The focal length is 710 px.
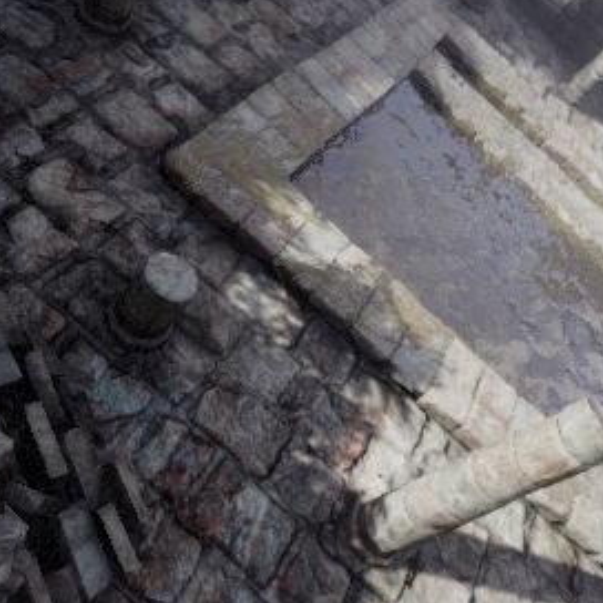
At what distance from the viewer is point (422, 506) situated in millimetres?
6915

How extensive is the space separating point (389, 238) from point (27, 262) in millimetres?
5703

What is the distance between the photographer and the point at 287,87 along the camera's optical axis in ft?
35.6

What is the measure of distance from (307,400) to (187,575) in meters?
2.49

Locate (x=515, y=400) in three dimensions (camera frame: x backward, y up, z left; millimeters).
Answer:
(-9907, -1365, -3016)

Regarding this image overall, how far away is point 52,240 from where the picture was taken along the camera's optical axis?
25.8 ft

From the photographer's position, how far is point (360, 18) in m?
14.0

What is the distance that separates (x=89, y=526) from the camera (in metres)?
6.31

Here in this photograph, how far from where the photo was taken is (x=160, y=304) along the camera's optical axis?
7.13 m

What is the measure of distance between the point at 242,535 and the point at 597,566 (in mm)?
5340

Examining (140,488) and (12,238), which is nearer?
(140,488)

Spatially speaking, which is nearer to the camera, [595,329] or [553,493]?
[553,493]

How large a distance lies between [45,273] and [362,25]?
8.28m

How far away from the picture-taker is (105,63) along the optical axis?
962cm

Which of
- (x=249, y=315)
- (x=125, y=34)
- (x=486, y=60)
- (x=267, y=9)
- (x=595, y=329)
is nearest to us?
(x=249, y=315)

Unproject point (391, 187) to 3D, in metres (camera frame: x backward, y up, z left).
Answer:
(-12.00, 1.97, -1.56)

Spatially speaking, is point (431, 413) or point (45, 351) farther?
point (431, 413)

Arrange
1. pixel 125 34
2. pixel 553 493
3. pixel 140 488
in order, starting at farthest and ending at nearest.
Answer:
pixel 125 34 → pixel 553 493 → pixel 140 488

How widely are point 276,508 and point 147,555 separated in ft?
4.77

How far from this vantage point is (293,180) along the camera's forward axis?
10.8 meters

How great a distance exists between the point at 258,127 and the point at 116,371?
4334 millimetres

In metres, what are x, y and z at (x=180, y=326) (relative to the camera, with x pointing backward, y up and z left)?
(-8.12, -0.27, 1.35)

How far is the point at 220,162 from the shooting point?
9.27m
